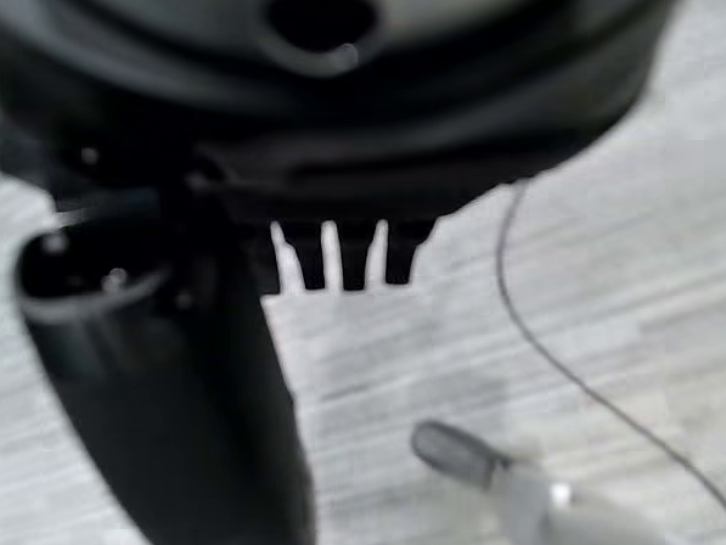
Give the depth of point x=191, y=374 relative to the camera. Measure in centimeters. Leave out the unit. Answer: 6.5
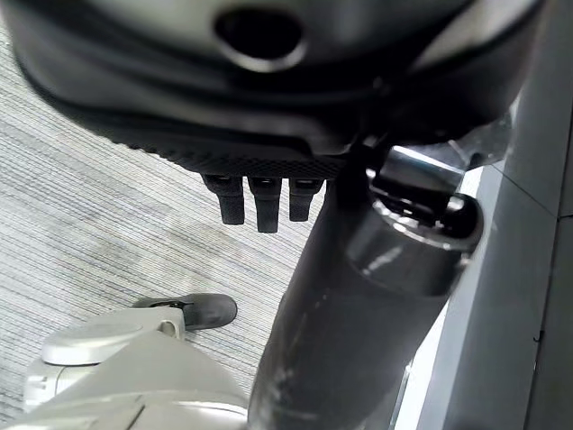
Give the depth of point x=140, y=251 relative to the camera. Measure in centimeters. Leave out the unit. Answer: 55.4
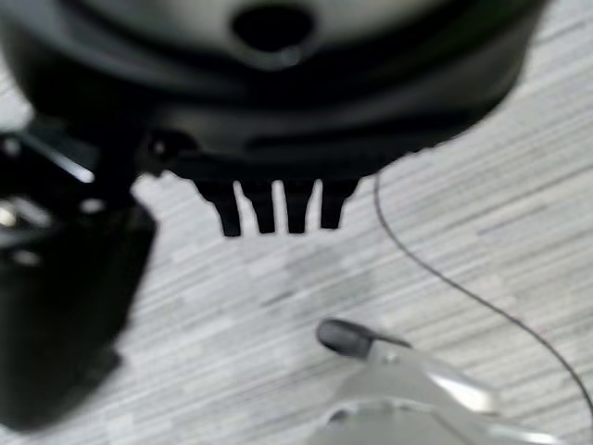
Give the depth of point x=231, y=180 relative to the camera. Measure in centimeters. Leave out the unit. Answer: 8.1
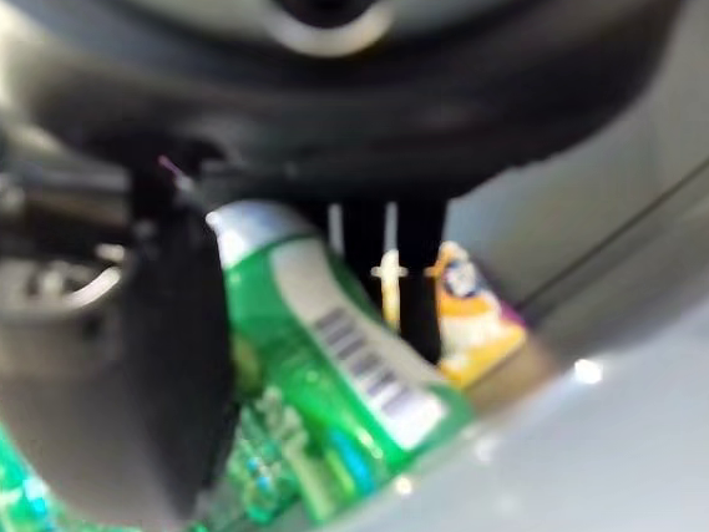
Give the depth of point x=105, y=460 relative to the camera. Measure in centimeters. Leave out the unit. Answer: 5.7
